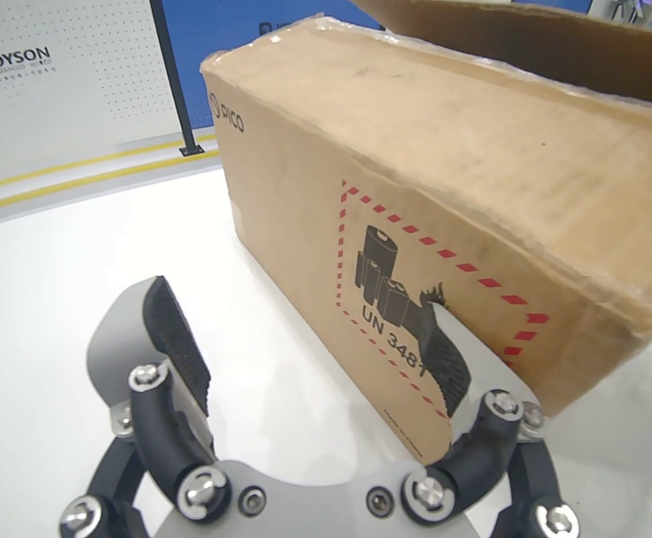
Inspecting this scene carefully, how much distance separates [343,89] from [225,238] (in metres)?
0.235

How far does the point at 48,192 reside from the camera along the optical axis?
62.12 inches

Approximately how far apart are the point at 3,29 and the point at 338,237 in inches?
84.27

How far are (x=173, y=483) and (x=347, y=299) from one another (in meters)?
0.137

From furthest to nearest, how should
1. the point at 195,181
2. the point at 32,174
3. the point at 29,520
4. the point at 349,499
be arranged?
the point at 32,174 → the point at 195,181 → the point at 29,520 → the point at 349,499

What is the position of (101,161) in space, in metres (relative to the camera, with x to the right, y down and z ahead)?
(-1.349, -0.651, 1.777)

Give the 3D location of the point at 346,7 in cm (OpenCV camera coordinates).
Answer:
(12.9, -169.9, 200.9)

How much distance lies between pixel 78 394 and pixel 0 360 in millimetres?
88

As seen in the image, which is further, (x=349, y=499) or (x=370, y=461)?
(x=370, y=461)

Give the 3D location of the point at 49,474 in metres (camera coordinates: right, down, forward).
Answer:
(-0.175, 0.129, 0.168)

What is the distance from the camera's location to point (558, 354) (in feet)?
0.290

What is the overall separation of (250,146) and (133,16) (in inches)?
79.06

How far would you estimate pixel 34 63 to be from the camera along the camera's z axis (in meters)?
1.386

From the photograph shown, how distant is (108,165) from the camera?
5.845 feet

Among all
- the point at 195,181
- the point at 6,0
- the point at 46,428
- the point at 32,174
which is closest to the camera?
the point at 46,428

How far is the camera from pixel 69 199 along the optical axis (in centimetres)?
154.5

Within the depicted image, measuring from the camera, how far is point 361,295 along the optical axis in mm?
167

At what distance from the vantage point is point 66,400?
0.203 meters

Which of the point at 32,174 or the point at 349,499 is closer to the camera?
the point at 349,499

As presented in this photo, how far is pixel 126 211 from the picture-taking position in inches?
15.07

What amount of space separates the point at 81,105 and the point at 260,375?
6.914 feet

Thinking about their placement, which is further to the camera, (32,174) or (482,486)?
(32,174)

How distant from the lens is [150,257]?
12.60 inches
